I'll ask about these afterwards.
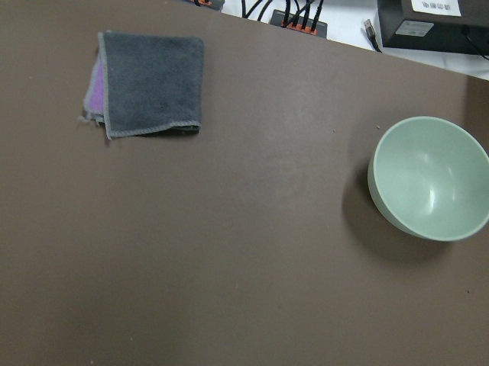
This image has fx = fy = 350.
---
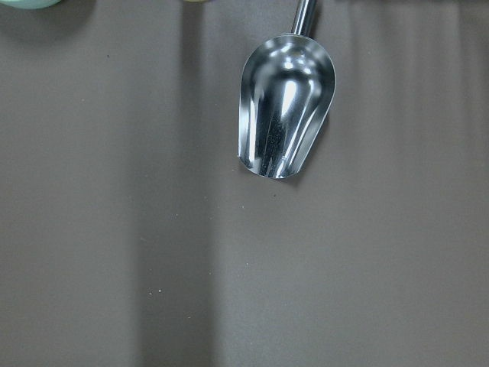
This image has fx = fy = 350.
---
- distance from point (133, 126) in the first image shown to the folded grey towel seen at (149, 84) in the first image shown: 2 inches
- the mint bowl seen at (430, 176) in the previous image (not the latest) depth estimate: 16 inches
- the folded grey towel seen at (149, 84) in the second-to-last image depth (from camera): 16 inches
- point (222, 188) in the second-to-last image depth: 15 inches
